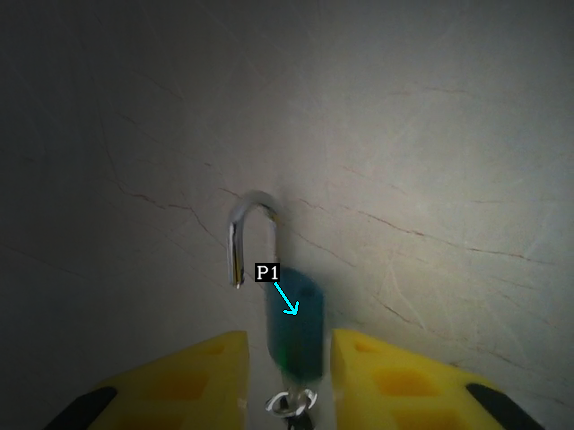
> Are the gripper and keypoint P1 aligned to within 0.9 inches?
yes
